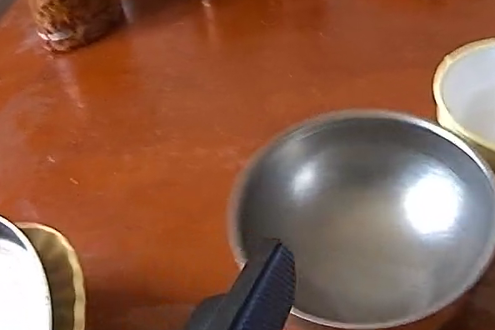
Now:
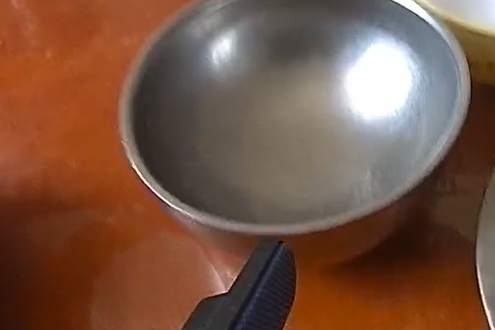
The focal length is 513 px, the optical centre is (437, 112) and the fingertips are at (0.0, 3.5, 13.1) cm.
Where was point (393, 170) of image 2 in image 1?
[448, 277]
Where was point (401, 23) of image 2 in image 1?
[444, 152]
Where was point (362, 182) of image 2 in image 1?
[424, 287]
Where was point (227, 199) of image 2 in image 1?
[315, 300]
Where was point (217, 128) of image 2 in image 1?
[304, 244]
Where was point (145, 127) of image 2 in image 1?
[249, 246]
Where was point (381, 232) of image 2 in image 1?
[437, 323]
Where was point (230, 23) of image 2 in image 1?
[307, 156]
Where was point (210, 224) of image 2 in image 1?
[302, 318]
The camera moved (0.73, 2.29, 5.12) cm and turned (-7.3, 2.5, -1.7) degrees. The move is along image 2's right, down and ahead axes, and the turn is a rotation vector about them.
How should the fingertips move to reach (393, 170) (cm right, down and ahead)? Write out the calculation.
Same point in image 1: (448, 277)
Lens distortion: too large to triangulate
Depth ~ 17.3 cm
Right of the camera = (x - centre x) * depth / focal length = (393 - 437) * 17.3 / 513 = -1.5 cm
Down from the camera = (y - centre y) * depth / focal length = (170 - 112) * 17.3 / 513 = 2.0 cm
From the fingertips = (right, down, depth) - fingertips = (-1.5, 2.0, 17.3) - (0.0, 3.5, 13.1) = (-1.5, -1.5, 4.2) cm
Between the fingers? no
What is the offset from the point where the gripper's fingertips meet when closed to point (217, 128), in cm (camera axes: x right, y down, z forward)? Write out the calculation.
Same point in image 1: (304, 244)
Lens distortion: too large to triangulate
Depth ~ 17.5 cm
Right of the camera ~ -8.0 cm
Down from the camera ~ 0.6 cm
From the fingertips = (right, down, depth) - fingertips = (-8.0, 0.6, 17.5) - (0.0, 3.5, 13.1) = (-8.0, -2.9, 4.4) cm
Between the fingers? no
